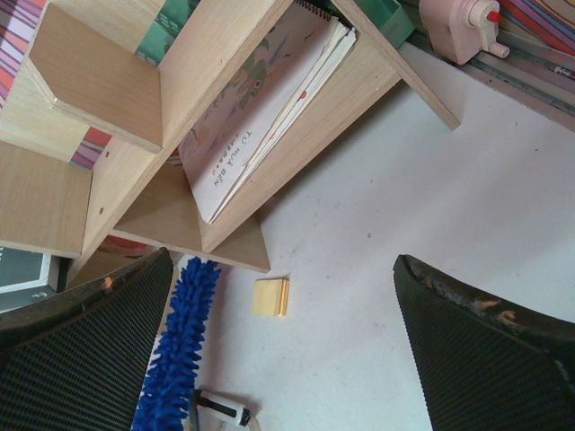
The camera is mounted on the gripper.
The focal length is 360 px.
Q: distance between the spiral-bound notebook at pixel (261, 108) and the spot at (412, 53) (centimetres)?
approx 22.3 centimetres
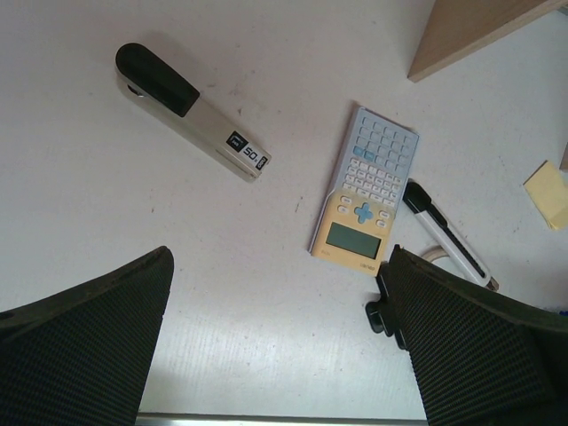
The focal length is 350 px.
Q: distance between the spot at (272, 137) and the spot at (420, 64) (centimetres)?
approx 18.2 centimetres
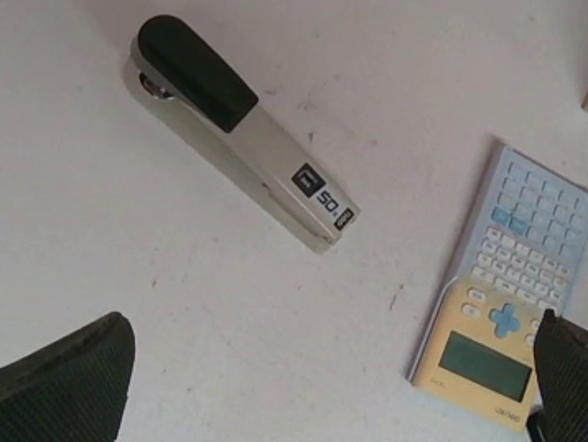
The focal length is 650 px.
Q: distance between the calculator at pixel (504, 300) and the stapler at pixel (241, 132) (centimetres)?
approx 18.7 centimetres
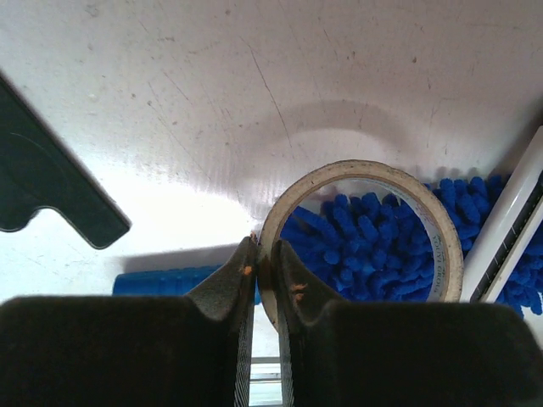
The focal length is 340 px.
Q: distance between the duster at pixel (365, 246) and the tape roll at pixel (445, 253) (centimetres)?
approx 4.0 centimetres
